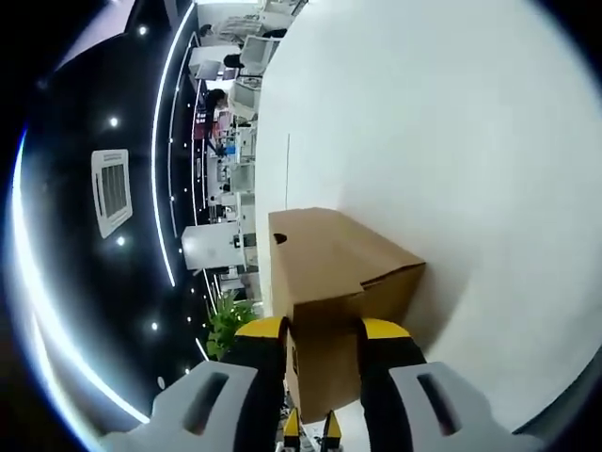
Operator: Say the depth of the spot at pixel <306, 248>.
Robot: 145 mm.
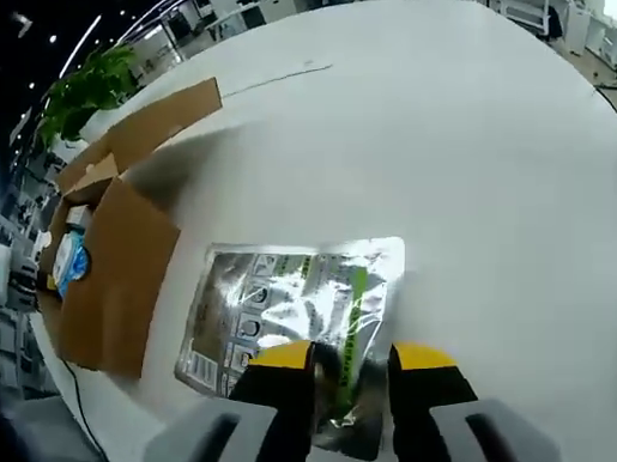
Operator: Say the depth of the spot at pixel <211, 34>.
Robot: 3275 mm.
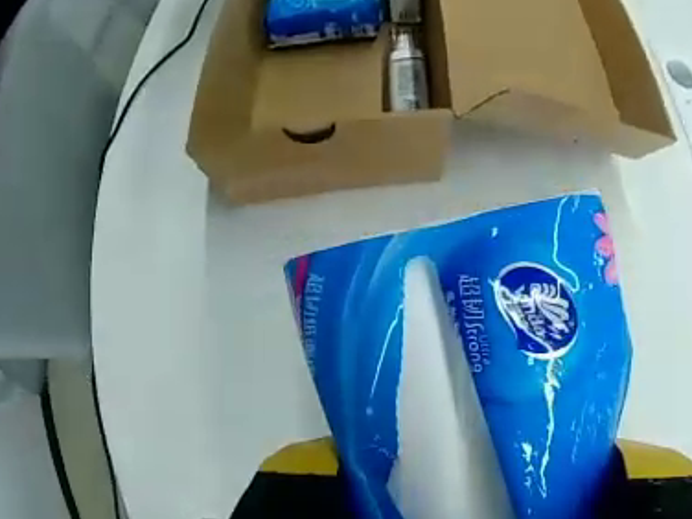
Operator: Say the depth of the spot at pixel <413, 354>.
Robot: 80 mm.
